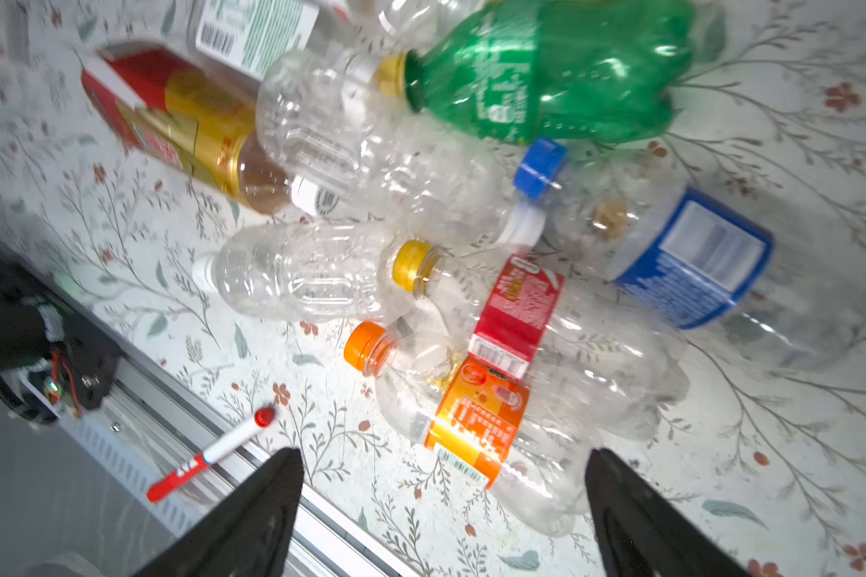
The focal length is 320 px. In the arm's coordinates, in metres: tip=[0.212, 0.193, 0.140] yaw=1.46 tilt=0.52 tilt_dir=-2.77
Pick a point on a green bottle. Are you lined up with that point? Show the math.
Green bottle: pixel (556, 68)
Spot straight below the gripper: (483, 375)
Error right in the picture: about 0.037 m
Error up in the picture: about 0.145 m
Picture right, in the arm's axes = (cos(yaw), sin(yaw)) = (cos(1.46), sin(1.46)) = (0.111, 0.994)
Picture up, in the arm's axes = (-sin(yaw), cos(yaw)) = (-0.994, 0.111)
Move = error right * picture right + error up * picture up = 0.037 * (0.111, 0.994) + 0.145 * (-0.994, 0.111) = (-0.140, 0.053) m
Goal = tip + move = (0.212, 0.193) + (-0.140, 0.053) = (0.072, 0.246) m
Length of the move = sqrt((-0.140)^2 + 0.053^2) = 0.150 m
Lined up (within 0.02 m)? 0.150 >= 0.02, so no
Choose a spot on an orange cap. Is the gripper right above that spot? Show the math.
Orange cap: pixel (363, 339)
Spot straight below the gripper: (483, 375)
Error right in the picture: about -0.076 m
Error up in the picture: about 0.015 m
Picture right, in the arm's axes = (cos(yaw), sin(yaw)) = (cos(1.46), sin(1.46)) = (0.111, 0.994)
Picture up, in the arm's axes = (-sin(yaw), cos(yaw)) = (-0.994, 0.111)
Move = error right * picture right + error up * picture up = -0.076 * (0.111, 0.994) + 0.015 * (-0.994, 0.111) = (-0.023, -0.074) m
Goal = tip + move = (0.212, 0.193) + (-0.023, -0.074) = (0.189, 0.119) m
Length of the move = sqrt((-0.023)^2 + (-0.074)^2) = 0.077 m
Lined up (within 0.02 m)? 0.077 >= 0.02, so no
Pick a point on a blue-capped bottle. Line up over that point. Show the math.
Blue-capped bottle: pixel (646, 233)
Spot straight below the gripper: (483, 375)
Error right in the picture: about 0.076 m
Error up in the picture: about 0.070 m
Picture right, in the arm's axes = (cos(yaw), sin(yaw)) = (cos(1.46), sin(1.46)) = (0.111, 0.994)
Picture up, in the arm's axes = (-sin(yaw), cos(yaw)) = (-0.994, 0.111)
Move = error right * picture right + error up * picture up = 0.076 * (0.111, 0.994) + 0.070 * (-0.994, 0.111) = (-0.061, 0.083) m
Goal = tip + move = (0.212, 0.193) + (-0.061, 0.083) = (0.151, 0.276) m
Length of the move = sqrt((-0.061)^2 + 0.083^2) = 0.103 m
Lined up before moving (within 0.02 m)? 0.103 >= 0.02, so no
